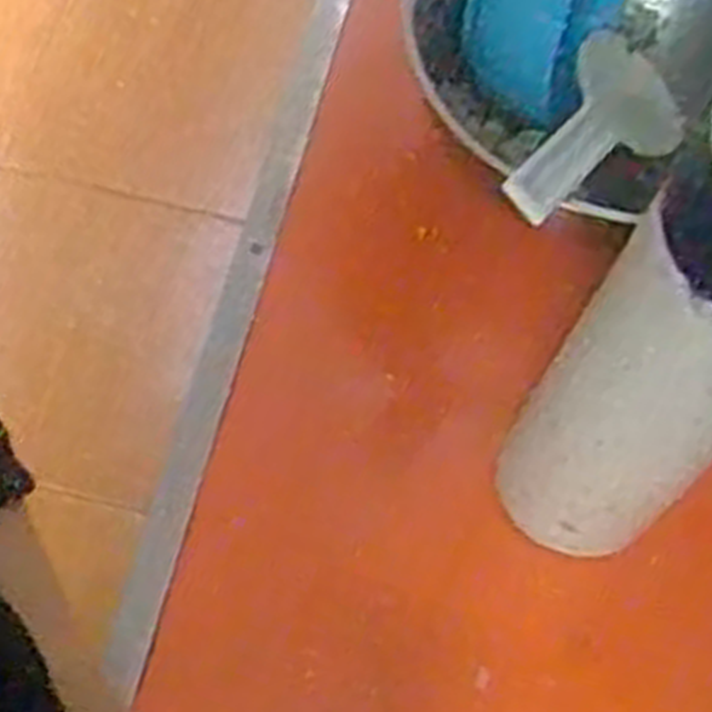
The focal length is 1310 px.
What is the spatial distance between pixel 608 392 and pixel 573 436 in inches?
1.41

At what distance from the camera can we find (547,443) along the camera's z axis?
19.54 inches

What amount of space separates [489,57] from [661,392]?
0.820 feet

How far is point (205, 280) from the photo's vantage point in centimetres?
153.8

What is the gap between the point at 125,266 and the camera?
1.570m

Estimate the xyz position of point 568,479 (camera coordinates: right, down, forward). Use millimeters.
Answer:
(77, 46, 495)

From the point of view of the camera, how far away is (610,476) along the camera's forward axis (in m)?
0.480

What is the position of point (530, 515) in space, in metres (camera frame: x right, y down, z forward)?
(0.068, 0.064, 0.528)

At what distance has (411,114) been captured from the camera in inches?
29.38

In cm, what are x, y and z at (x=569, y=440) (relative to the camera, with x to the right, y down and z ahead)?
(7.5, 3.1, 48.3)

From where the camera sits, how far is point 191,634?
0.615 m

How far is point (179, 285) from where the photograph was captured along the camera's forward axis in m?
1.548

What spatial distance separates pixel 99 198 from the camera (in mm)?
1597

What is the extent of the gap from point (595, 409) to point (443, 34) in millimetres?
232

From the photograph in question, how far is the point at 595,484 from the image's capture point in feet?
1.600
